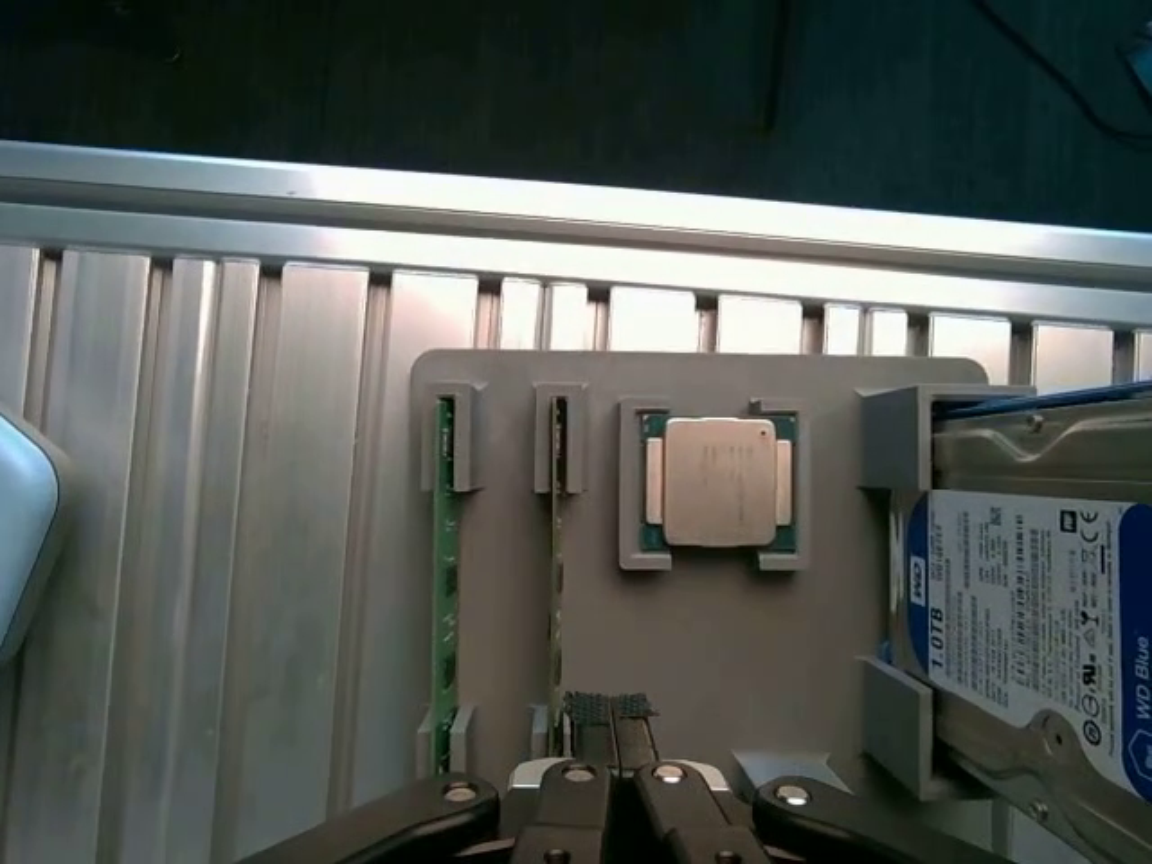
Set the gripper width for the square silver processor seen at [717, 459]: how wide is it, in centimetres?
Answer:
3.7 cm
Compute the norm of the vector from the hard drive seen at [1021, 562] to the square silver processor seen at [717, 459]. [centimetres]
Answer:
9.2 cm
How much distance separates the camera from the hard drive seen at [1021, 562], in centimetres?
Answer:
17.6 cm
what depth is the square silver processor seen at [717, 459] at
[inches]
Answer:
9.3 in
